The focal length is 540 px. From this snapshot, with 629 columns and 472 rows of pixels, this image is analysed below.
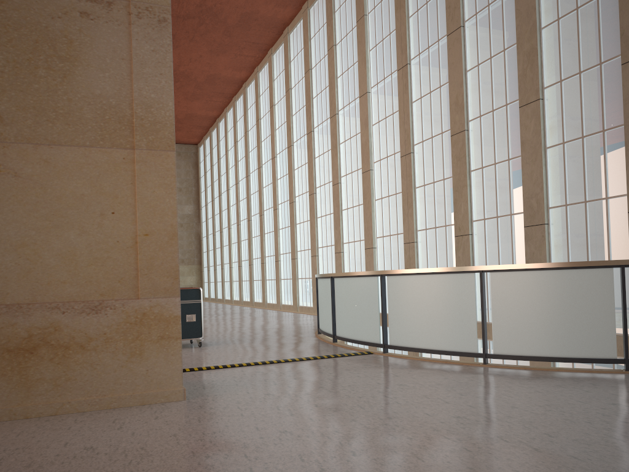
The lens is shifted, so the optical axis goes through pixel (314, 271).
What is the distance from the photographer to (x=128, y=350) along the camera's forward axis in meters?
7.40

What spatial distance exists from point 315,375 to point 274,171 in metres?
29.0

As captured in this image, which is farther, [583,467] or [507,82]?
[507,82]

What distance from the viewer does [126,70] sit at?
752 centimetres

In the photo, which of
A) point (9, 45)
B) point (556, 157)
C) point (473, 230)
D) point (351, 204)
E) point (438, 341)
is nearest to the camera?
point (9, 45)

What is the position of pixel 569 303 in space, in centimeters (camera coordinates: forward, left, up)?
(887, -416, -53)

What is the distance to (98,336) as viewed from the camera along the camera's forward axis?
7267mm

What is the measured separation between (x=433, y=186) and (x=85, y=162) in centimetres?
1504

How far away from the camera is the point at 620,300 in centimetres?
1323

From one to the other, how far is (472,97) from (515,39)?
2310 mm

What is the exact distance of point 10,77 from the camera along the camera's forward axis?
6971 millimetres

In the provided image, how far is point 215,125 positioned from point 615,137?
44.7 m

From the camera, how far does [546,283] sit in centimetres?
903

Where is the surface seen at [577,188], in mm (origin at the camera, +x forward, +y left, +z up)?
(14282, -6916, 2171)

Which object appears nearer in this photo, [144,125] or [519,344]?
[144,125]

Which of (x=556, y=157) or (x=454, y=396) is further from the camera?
(x=556, y=157)

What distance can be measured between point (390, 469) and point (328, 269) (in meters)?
24.7

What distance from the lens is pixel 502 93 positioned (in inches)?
660

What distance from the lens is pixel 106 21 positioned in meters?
7.44

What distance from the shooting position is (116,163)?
24.4 ft

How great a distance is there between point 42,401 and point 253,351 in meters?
6.14

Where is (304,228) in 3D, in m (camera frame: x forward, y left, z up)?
(32.36, 0.60, 2.58)

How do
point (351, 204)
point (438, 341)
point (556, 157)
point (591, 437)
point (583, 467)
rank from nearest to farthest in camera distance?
point (583, 467) < point (591, 437) < point (438, 341) < point (556, 157) < point (351, 204)
